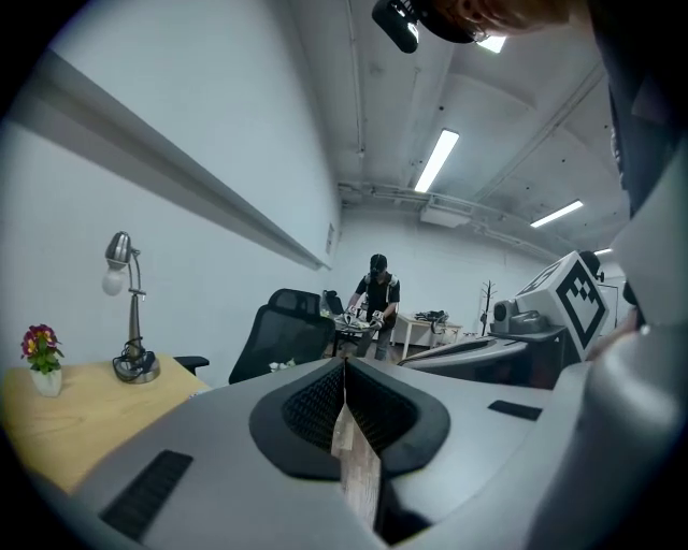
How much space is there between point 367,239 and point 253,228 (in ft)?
9.303

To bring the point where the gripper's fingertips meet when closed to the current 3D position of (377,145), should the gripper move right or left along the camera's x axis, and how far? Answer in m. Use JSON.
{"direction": "right", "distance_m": 0.533}

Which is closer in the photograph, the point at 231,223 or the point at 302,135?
the point at 231,223

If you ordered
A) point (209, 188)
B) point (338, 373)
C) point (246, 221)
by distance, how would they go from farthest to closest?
point (246, 221), point (209, 188), point (338, 373)

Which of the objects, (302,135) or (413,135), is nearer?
(302,135)

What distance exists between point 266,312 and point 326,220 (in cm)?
203.3

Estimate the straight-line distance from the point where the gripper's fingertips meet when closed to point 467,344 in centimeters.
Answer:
12.5

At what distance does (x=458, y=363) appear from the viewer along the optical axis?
0.093 m

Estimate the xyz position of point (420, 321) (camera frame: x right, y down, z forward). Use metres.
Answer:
(1.325, 0.785, 2.547)

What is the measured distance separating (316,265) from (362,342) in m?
1.504

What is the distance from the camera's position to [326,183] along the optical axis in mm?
2307

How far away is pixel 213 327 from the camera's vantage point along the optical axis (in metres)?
0.843

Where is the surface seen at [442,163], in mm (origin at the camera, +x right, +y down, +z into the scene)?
(1329, -1500, 1713)

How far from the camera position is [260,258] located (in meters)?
1.306

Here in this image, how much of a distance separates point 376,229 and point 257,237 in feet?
9.678

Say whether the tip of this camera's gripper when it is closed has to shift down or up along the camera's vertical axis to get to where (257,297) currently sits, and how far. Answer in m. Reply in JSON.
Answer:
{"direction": "down", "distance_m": 0.132}

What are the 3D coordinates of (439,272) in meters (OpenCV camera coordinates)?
(2.228, -0.079, 3.435)

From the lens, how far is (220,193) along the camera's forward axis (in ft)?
2.441

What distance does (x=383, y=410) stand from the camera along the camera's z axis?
0.208ft

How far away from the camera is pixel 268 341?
0.864 meters

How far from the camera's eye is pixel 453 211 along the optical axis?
284.8cm

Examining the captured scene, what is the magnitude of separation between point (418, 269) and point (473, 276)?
146.2 cm

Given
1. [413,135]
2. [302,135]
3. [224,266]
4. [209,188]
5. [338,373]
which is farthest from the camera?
[413,135]

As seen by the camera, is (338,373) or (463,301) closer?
(338,373)

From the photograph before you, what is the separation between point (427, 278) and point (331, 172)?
116.52 inches

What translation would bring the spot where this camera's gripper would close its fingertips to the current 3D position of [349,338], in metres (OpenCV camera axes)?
(0.131, 1.201, 2.970)

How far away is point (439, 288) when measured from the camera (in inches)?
133.99
